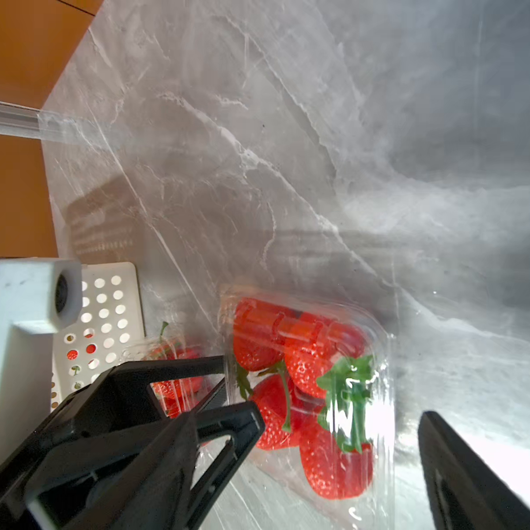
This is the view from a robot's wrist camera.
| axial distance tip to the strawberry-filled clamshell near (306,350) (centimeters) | 5 |
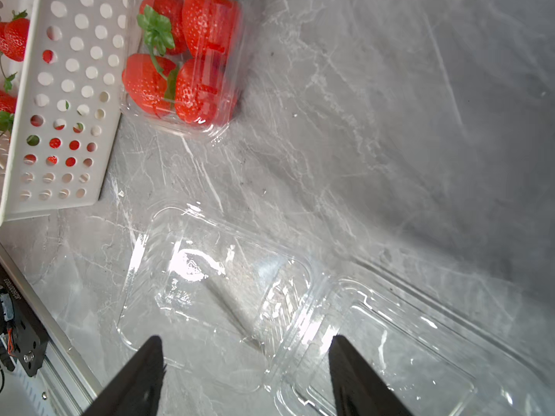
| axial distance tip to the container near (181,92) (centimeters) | 11 |
